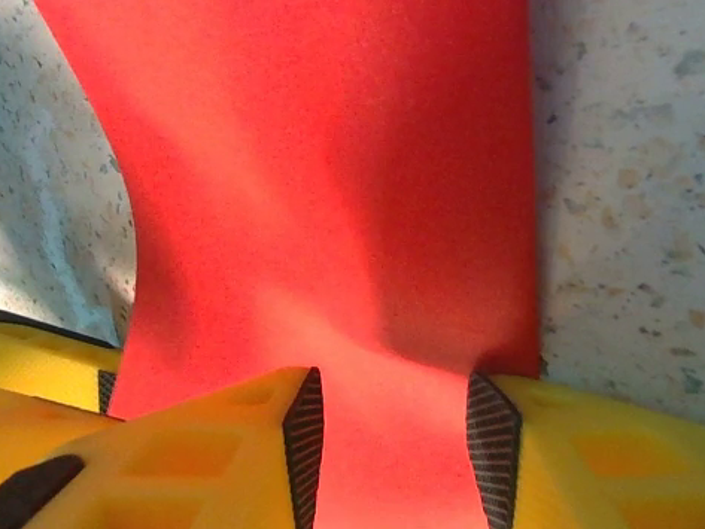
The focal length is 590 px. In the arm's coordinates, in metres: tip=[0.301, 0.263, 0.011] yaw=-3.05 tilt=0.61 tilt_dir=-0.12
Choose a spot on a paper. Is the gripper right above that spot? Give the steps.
Paper: at (318, 84)
Spot straight below the gripper: (416, 381)
Error right in the image: about -0.015 m
Error up in the image: about 0.049 m
Image right, in the arm's axes = (cos(yaw), sin(yaw)) = (cos(-3.05), sin(-3.05)) = (-0.996, -0.091)
Image up, in the arm's axes = (-sin(yaw), cos(yaw)) = (0.091, -0.996)
Move = error right * image right + error up * image up = -0.015 * (-0.996, -0.091) + 0.049 * (0.091, -0.996) = (0.019, -0.047) m
Target = tip + move = (0.301, 0.263) + (0.019, -0.047) = (0.320, 0.216) m
Distance to move = sqrt(0.019^2 + (-0.047)^2) = 0.051 m
Lined up (within 0.02 m)? 0.051 >= 0.02, so no
